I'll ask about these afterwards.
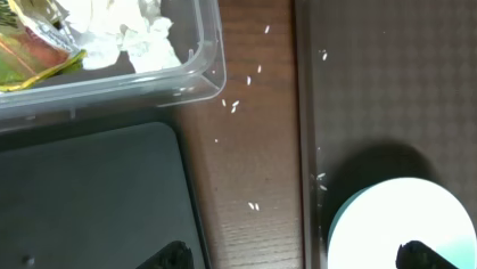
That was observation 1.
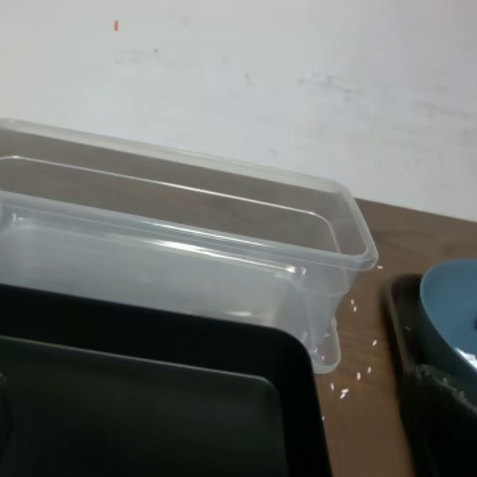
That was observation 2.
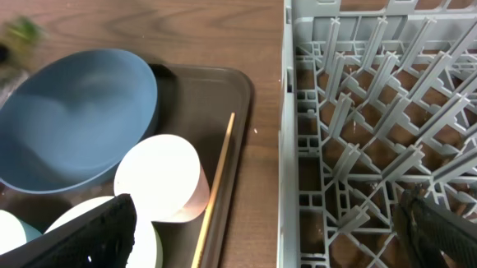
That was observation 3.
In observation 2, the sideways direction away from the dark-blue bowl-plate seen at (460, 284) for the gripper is left.
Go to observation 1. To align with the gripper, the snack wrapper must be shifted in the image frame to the right.
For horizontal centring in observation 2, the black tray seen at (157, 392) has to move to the right.
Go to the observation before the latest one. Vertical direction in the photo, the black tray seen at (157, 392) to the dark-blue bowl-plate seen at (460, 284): up.
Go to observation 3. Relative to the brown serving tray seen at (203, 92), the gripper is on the right.
